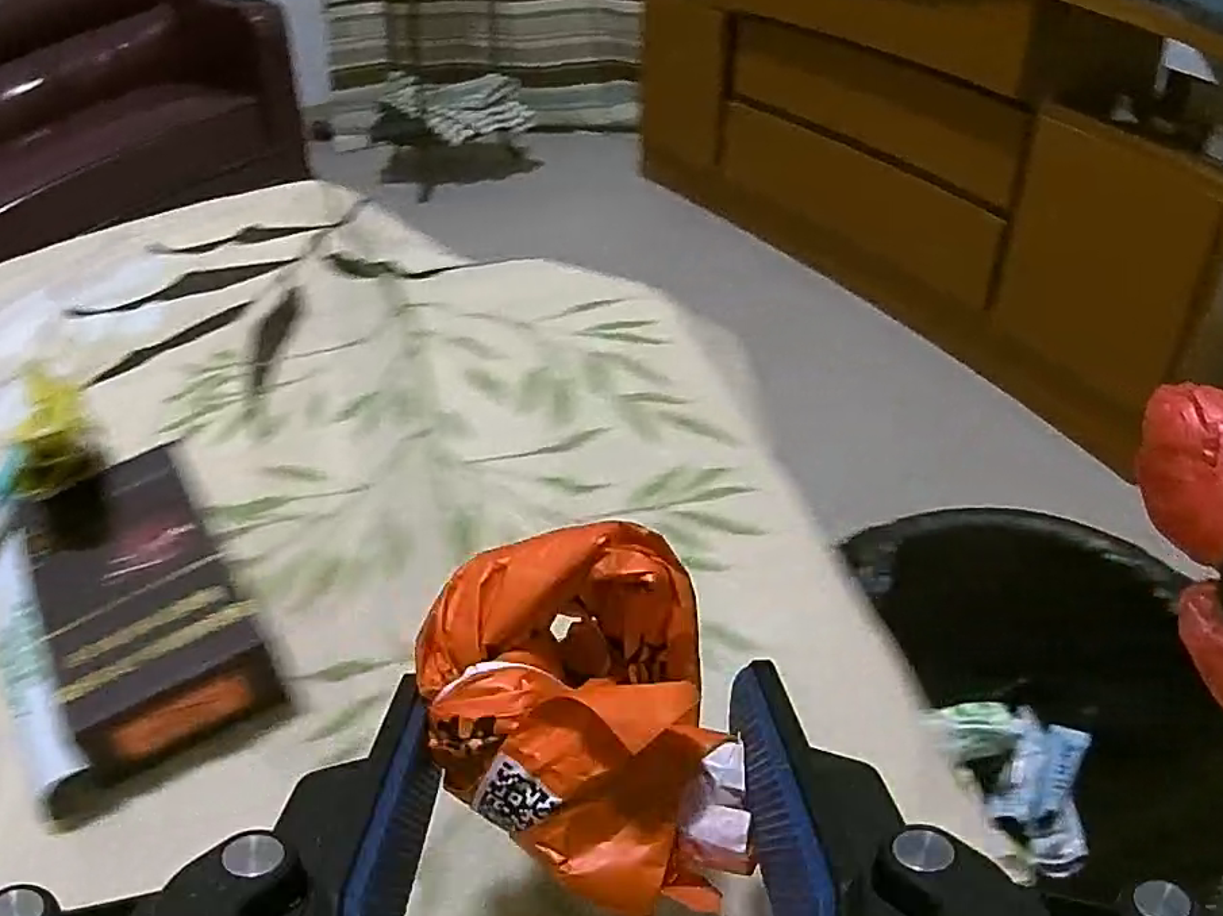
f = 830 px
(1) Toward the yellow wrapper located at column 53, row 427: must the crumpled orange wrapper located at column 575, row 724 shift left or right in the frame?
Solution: Left.
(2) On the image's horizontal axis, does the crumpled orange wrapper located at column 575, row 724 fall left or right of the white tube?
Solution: Right.
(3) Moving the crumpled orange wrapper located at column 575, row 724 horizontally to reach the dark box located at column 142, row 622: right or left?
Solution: Left.
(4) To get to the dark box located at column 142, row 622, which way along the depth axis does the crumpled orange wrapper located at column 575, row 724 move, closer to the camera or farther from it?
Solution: Farther.
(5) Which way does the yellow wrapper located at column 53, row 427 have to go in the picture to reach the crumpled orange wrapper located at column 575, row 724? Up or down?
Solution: Down.
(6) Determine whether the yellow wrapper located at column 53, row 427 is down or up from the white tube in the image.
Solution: Up.
